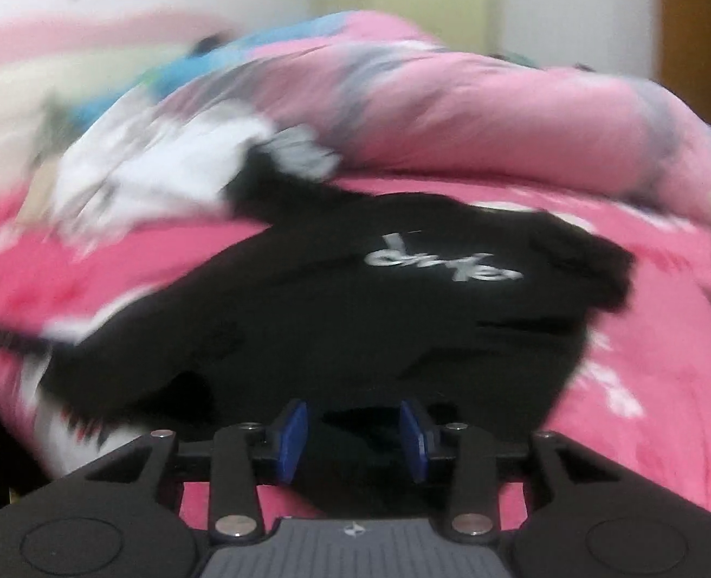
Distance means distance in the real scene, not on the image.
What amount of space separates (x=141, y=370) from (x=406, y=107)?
1.998 feet

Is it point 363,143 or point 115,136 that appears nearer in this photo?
point 115,136

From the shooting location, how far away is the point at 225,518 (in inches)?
2.16

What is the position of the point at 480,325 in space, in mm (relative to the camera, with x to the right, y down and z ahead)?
(98, 27, 305)

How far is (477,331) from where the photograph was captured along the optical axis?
295 mm

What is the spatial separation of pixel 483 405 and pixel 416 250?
0.256 meters

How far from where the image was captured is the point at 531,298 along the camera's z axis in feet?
1.121

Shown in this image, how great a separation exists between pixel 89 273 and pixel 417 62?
0.652 metres

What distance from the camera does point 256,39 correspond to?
37.09 inches

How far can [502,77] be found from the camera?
65.3 cm

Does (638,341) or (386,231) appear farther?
(386,231)

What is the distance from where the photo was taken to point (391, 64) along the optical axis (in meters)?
0.681

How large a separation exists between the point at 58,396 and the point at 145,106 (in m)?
0.534

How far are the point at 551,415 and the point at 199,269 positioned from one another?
0.337m

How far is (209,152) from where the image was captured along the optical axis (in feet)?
1.844

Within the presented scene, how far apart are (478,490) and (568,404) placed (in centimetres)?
20.1

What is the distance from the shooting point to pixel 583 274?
1.250 feet

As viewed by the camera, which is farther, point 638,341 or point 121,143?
point 121,143

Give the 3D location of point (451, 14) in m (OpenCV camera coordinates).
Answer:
(0.516, -1.489, 1.783)

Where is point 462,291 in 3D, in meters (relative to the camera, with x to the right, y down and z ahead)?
(0.097, 0.002, 0.358)

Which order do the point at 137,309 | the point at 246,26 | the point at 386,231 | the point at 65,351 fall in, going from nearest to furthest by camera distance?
the point at 65,351 < the point at 137,309 < the point at 386,231 < the point at 246,26

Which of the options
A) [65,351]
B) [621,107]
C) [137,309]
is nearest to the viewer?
[65,351]

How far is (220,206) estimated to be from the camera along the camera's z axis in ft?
1.751
